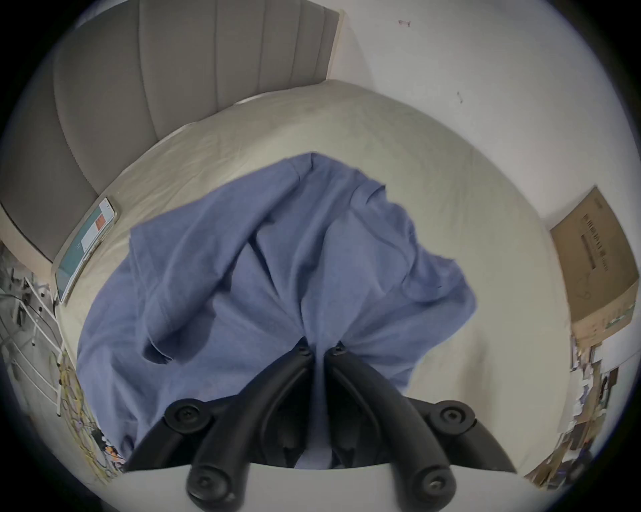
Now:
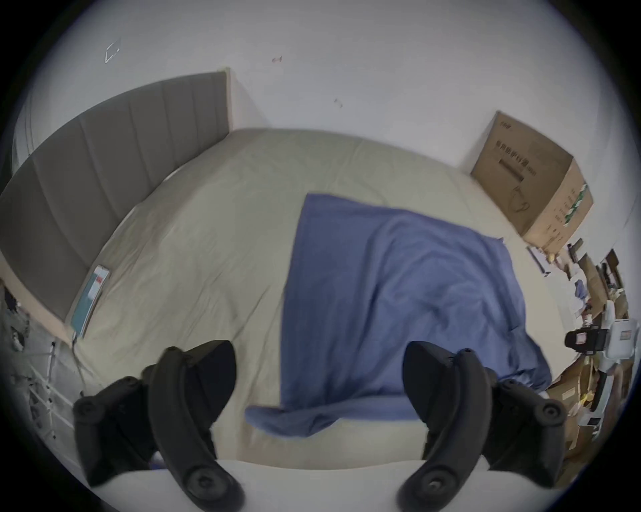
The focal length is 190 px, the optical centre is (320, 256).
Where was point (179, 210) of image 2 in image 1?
[253, 145]
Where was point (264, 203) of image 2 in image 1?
[393, 185]
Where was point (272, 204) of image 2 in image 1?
[404, 192]
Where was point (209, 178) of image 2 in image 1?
[305, 117]
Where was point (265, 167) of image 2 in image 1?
[384, 134]
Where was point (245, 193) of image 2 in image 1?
[363, 158]
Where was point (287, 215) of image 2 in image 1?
[425, 221]
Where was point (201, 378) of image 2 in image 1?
on the gripper
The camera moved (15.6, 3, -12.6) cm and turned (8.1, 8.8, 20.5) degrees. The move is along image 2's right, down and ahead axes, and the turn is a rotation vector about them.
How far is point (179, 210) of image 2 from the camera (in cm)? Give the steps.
In image 1: (253, 145)
Lens distortion: too large to triangulate
Depth by eye: about 37.0 cm
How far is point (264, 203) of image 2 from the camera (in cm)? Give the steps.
In image 1: (393, 185)
Lens distortion: too large to triangulate
Depth by eye: about 40.5 cm
